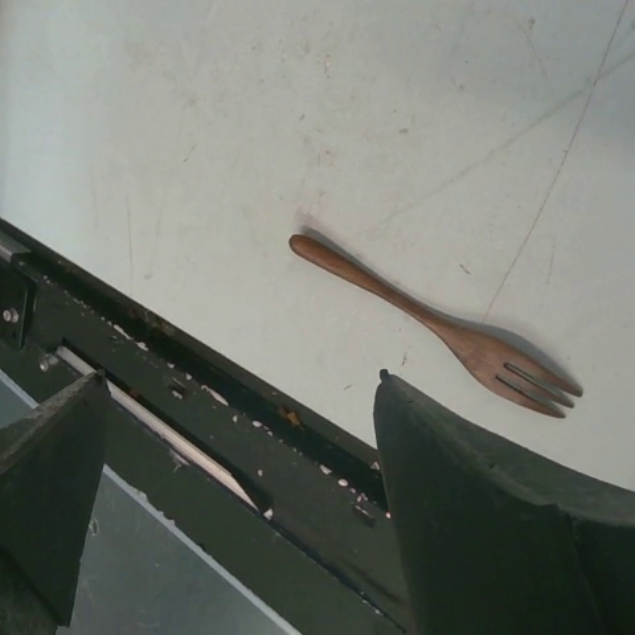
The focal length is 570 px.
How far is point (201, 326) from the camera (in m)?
0.393
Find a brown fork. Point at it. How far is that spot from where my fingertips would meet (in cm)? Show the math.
Where the fingertips would meet: pixel (240, 383), depth ≈ 14.9 cm
Brown fork: pixel (512, 376), depth ≈ 26.8 cm
Ahead = object depth − fingertip depth = 26.8 − 14.9 = 11.9 cm
Right of the fingertips ≈ 12.7 cm
Down from the fingertips ≈ 1.1 cm
Straight-line distance = √(ahead² + right² + down²) = √(11.9² + 12.7² + 1.1²) = 17.4 cm
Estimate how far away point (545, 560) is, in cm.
6.5
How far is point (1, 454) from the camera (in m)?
0.090
